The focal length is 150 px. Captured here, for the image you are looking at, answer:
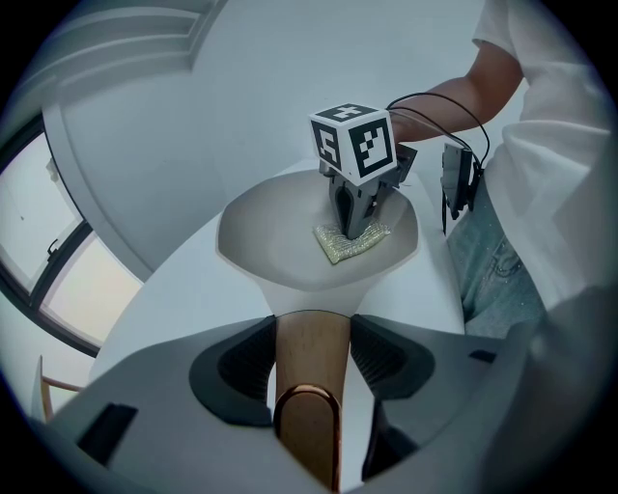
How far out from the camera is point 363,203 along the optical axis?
0.645 ft

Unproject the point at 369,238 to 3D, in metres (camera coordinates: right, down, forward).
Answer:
(0.101, -0.011, 0.240)

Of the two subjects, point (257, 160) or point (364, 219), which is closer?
point (364, 219)

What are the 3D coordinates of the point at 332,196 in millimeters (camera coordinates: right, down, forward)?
(38, -84, 241)

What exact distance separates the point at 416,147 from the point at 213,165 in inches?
57.05

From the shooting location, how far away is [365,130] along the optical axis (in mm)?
111

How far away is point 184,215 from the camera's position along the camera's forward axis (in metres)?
0.950

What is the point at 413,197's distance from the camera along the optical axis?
0.404 metres

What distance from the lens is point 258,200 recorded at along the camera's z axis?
28.3 centimetres

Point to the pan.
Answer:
(261, 242)

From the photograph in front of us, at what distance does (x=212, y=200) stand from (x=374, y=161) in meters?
1.433

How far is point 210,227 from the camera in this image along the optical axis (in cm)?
35.9

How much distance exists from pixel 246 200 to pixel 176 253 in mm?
251

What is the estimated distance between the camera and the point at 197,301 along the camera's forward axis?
0.694 ft

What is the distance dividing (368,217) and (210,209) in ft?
4.603

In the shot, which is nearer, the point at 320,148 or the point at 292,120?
the point at 320,148

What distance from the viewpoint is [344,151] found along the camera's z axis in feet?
0.410

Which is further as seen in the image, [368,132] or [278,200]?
[278,200]
